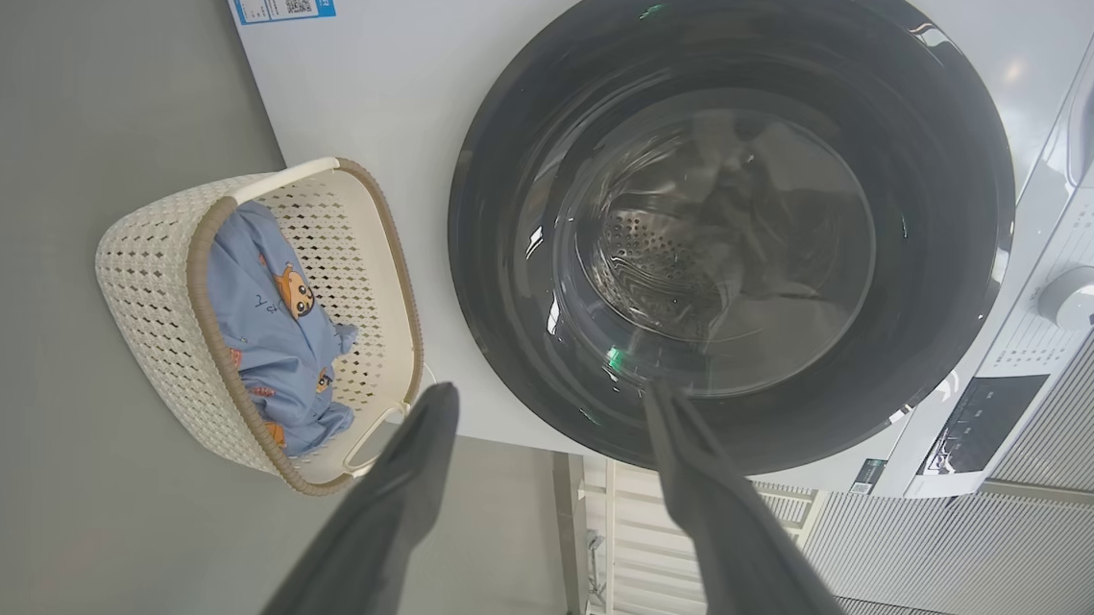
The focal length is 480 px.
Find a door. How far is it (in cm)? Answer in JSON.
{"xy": [940, 196], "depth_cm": 35.5}
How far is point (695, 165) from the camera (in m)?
0.44
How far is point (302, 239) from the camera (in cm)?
49.4
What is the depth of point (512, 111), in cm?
36.9
